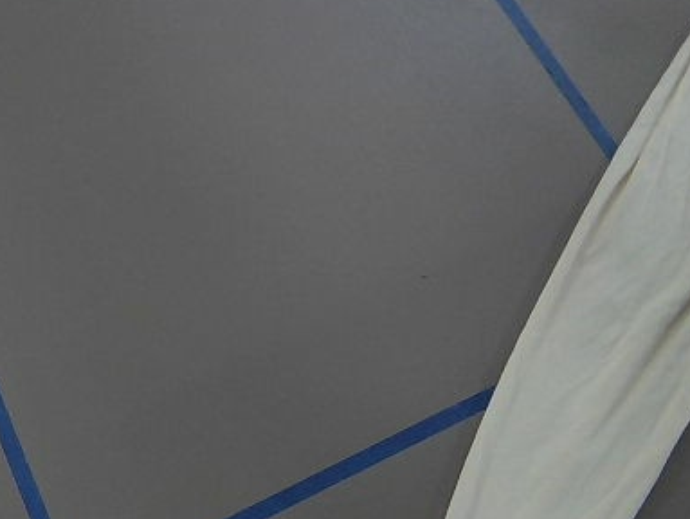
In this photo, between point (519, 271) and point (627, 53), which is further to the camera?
point (627, 53)

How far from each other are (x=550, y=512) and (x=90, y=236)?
310mm

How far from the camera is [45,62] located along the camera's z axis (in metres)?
0.549

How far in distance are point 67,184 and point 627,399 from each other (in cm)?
35.7

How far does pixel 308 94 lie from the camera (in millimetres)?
550

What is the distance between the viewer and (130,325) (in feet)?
1.599

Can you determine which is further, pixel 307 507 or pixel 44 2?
pixel 44 2

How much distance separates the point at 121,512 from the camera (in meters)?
0.448

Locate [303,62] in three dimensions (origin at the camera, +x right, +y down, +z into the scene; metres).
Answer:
(-0.028, -0.129, 0.559)

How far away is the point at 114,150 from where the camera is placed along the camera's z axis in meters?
0.528

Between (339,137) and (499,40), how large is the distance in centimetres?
12.6

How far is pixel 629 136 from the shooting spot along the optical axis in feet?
1.797

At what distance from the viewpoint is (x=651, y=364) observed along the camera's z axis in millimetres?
493

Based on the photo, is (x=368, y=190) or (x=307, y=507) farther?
(x=368, y=190)

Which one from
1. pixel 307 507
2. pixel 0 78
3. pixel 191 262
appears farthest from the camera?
pixel 0 78

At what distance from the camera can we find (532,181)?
0.536 metres

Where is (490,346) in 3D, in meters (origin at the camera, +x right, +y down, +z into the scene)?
(0.084, 0.051, 0.496)

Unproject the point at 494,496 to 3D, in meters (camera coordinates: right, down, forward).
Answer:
(0.081, 0.129, 0.460)

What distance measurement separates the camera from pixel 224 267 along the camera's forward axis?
0.504 meters

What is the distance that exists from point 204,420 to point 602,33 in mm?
359

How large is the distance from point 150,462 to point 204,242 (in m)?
0.137

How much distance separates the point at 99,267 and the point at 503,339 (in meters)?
0.244

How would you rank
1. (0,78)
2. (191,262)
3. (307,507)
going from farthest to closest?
1. (0,78)
2. (191,262)
3. (307,507)
